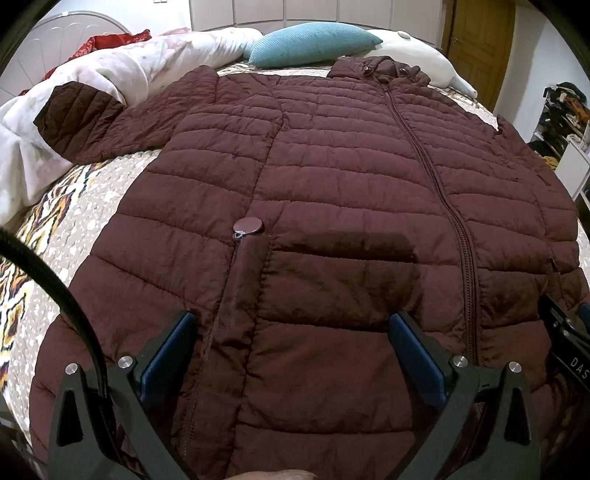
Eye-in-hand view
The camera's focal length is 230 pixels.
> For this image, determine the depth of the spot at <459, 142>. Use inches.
7.9 inches
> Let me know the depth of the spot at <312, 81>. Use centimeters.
30.0 centimeters
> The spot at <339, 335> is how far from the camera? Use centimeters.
9.8 centimeters
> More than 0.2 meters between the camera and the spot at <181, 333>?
No
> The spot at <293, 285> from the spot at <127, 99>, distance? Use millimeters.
578 millimeters
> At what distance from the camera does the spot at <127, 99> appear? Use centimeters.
33.7 centimeters
